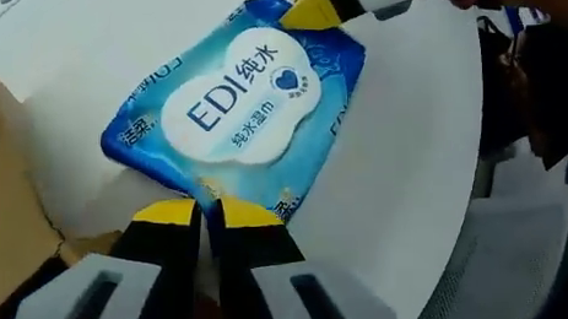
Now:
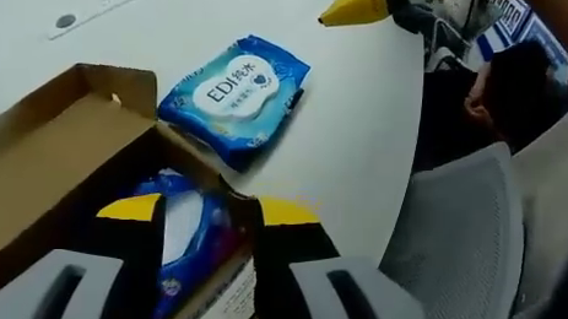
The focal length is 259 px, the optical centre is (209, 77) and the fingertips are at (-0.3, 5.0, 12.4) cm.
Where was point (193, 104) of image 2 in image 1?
[162, 134]
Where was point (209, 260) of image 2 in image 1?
out of view
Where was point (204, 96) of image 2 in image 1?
[182, 117]
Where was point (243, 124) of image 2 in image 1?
[255, 176]
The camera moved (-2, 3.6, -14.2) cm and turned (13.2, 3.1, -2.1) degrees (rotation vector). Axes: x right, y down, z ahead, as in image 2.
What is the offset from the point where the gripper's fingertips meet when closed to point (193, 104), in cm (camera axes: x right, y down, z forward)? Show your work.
In image 1: (162, 134)
Lens distortion: small
With the camera's turn undone = (162, 134) rotated by (-13.2, -3.1, 2.1) degrees = (139, 200)
Parallax in y = 200 - 104 = 96 px
Pixels from centre = 200 - 77 = 123 px
Depth = (focal length * move down - pixels from centre * move ahead) / parallax = (259 * 3.6 - 123 * (-14.2)) / 96 = (932.4 - (-1746.6)) / 96 = 2679 / 96 = 27.9 cm
Right of the camera = (x - centre x) * depth / focal length = (193 - 209) * 27.9 / 259 = -1.7 cm
Down from the camera = (y - centre y) * depth / focal length = (104 - 77) * 27.9 / 259 = 2.9 cm
From the fingertips = (right, down, depth) - fingertips = (-1.7, 2.9, 27.9) - (-0.3, 5.0, 12.4) = (-1.4, -2.1, 15.5) cm
Is that point where the fingertips would close? no
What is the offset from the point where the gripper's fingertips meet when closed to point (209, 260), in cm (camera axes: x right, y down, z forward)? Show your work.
In image 1: out of view, so can't triangulate
Depth: about 16.2 cm
Right of the camera: about 0.0 cm
Down from the camera: about 13.9 cm
From the fingertips = (right, down, depth) - fingertips = (0.0, 13.9, 16.2) - (-0.3, 5.0, 12.4) = (0.3, 8.9, 3.8) cm
Is that point where the fingertips would close? no
